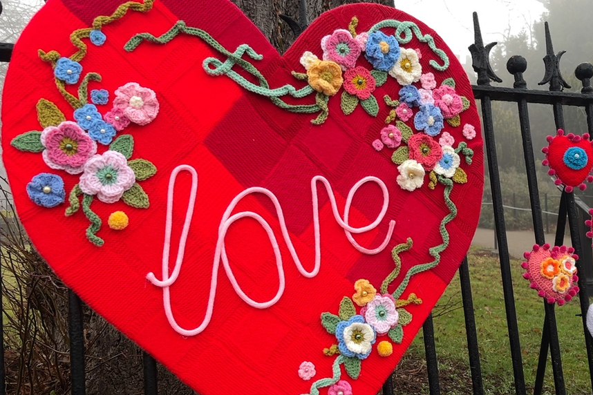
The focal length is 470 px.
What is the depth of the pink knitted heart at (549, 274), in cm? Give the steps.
Edge pixels: (549, 243), (549, 303)
Actual size: about 24.0 cm
Apparent size = 303 - 243 = 60 px
Distance from the camera = focal length * actual size / apparent size = 470 * 24.0 / 60 = 188.0 cm
